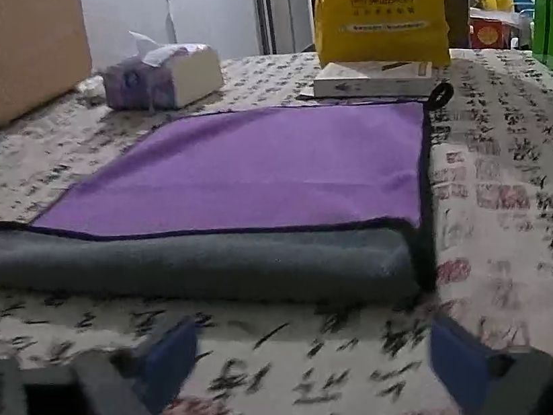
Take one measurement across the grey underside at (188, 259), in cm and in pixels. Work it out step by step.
Real size ≈ 3.3 cm
Edge pixels: (188, 235), (188, 298)
Size in the image = 298 − 235 = 63 px
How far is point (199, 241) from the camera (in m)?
0.254
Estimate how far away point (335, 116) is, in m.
0.470
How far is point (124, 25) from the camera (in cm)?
298.3
